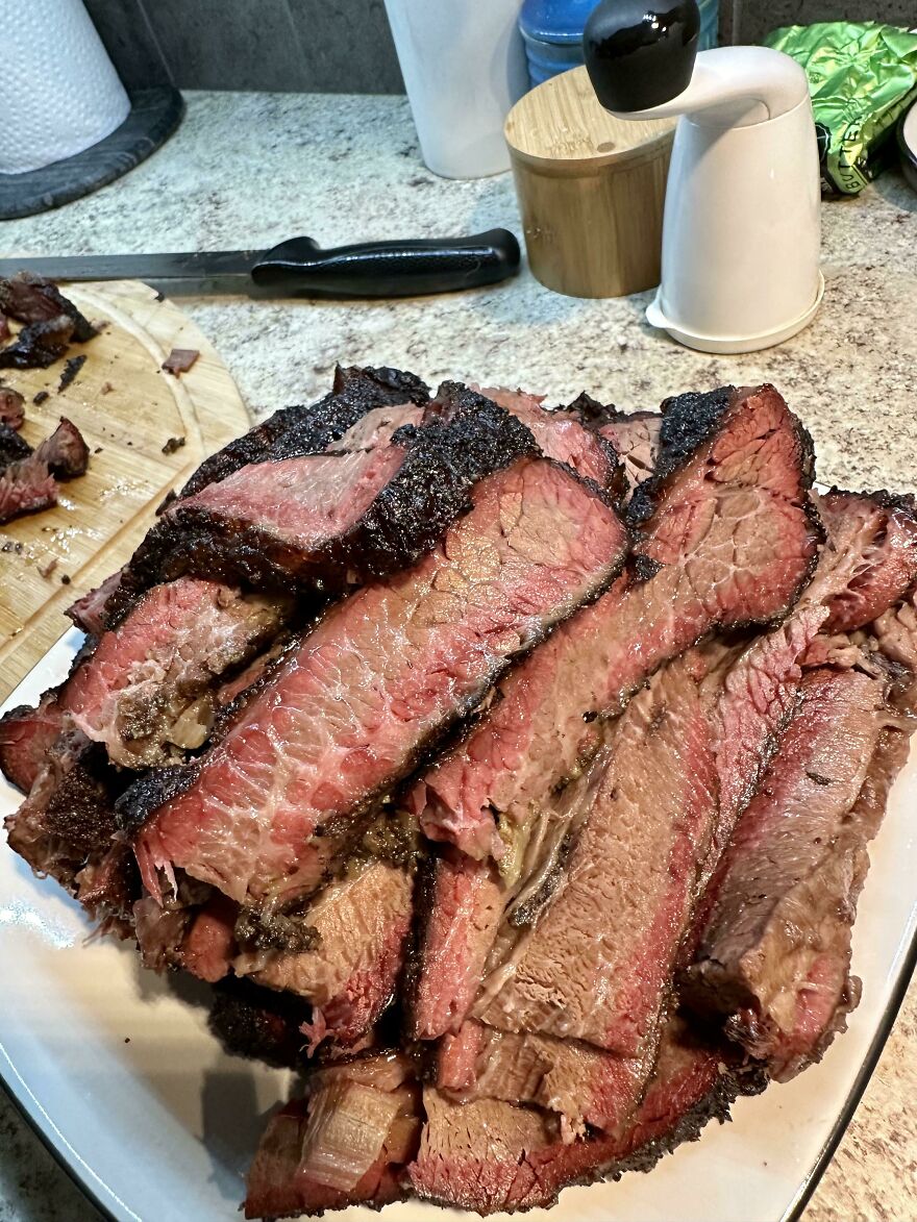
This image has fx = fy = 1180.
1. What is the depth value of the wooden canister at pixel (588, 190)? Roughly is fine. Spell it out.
fifty-three centimetres
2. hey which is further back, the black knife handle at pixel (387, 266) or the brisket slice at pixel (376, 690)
the black knife handle
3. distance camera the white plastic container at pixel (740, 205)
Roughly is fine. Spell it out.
forty-seven centimetres
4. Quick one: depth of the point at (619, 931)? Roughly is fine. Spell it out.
thirty-four centimetres
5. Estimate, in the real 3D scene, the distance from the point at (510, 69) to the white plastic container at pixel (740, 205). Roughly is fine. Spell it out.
twenty-three centimetres
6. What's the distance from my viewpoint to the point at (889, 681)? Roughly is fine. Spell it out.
thirty-seven centimetres
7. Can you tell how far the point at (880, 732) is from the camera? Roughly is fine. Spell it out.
thirty-six centimetres
